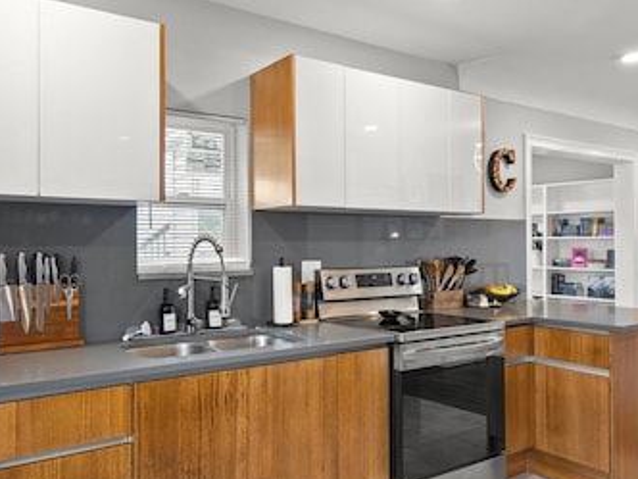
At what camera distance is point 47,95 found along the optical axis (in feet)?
6.70

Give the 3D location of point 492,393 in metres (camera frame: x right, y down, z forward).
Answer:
(0.90, 0.81, 3.08)

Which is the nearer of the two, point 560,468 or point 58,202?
point 58,202

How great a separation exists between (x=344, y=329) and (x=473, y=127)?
5.38 ft

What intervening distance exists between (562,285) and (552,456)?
14.6ft

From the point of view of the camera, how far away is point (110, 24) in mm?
2195

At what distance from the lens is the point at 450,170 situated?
3.50 m

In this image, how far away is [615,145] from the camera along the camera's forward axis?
18.4ft

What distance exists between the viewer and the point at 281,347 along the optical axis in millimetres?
2323

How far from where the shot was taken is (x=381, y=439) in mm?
2642

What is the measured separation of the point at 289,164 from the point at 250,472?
4.57 feet

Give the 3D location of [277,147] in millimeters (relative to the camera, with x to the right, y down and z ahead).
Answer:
(-218, -462, 2825)

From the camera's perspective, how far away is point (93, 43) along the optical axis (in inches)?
84.7

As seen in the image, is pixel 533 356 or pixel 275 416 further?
pixel 533 356

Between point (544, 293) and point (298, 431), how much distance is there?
603 centimetres

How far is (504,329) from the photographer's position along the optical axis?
3.19m

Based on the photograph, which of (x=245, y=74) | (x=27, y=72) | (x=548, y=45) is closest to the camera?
(x=27, y=72)

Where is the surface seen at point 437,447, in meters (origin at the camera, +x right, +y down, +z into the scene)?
(0.56, 1.00, 2.79)

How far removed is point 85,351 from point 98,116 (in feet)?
3.10

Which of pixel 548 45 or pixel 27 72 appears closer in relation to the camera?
pixel 27 72

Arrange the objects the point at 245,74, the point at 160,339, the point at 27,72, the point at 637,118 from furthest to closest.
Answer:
the point at 637,118, the point at 245,74, the point at 160,339, the point at 27,72

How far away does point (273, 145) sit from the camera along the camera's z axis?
2.85 m

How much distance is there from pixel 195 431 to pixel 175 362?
11.0 inches
